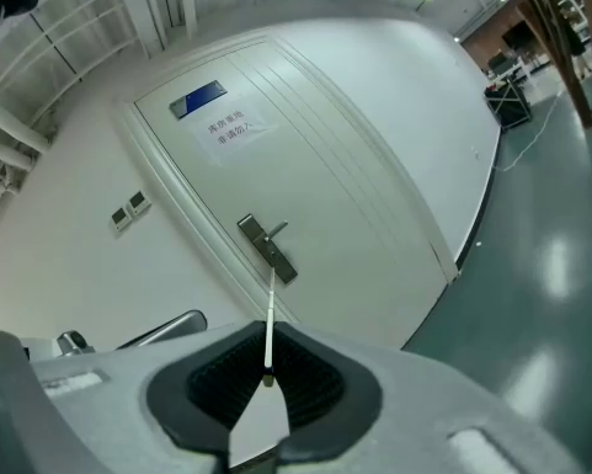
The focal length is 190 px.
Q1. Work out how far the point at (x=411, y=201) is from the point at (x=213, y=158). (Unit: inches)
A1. It comes to 41.7 inches.

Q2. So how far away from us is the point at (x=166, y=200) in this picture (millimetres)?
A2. Looks like 633 millimetres.

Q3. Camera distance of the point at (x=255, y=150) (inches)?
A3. I'd say 29.7 inches.

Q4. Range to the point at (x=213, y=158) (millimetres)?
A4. Somewhere near 702 millimetres.

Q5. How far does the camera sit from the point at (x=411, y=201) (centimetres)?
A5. I'd estimate 98.6 centimetres.

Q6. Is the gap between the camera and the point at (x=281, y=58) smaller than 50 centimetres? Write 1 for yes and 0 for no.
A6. 0

